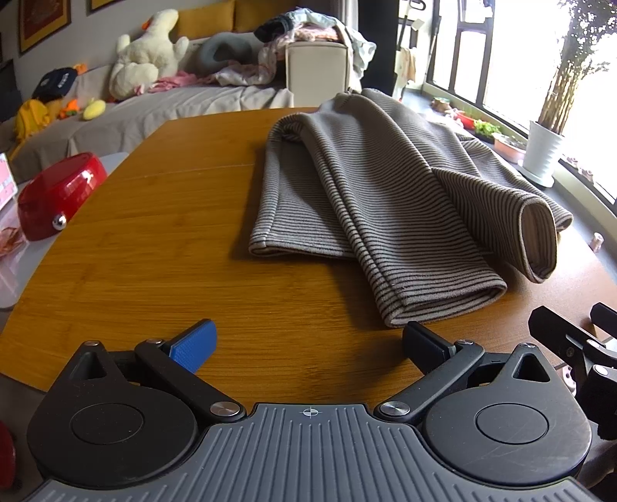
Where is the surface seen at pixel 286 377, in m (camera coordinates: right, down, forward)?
(-0.012, 0.063, 0.138)

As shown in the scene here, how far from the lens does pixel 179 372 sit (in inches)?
3.03

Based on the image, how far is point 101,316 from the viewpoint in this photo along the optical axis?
0.157 meters

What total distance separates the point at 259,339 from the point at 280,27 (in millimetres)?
1184

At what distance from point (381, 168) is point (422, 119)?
0.502 feet

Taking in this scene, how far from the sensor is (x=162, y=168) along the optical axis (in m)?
0.320

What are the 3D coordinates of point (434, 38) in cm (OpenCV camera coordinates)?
(179.8, -310.2, 296.5)

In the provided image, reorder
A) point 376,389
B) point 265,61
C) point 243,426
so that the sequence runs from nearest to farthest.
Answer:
point 243,426 → point 376,389 → point 265,61

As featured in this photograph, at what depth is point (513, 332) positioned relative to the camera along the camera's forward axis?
0.152 metres

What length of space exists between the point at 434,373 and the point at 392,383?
64 millimetres

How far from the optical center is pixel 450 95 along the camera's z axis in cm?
289.6

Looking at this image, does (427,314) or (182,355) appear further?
(427,314)

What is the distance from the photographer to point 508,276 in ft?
0.622

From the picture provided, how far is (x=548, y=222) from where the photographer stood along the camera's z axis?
149mm

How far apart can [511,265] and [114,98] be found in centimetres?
205.1

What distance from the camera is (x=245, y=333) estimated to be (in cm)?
15.8

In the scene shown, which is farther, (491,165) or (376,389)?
(491,165)

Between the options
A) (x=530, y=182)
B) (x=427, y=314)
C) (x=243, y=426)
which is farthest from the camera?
(x=530, y=182)

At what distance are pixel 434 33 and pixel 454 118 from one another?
191.0 cm

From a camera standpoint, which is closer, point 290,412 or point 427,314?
point 290,412

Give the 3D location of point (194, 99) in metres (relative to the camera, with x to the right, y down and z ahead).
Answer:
(-0.483, -0.658, 1.021)

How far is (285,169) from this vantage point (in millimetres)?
286

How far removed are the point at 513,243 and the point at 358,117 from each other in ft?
0.817
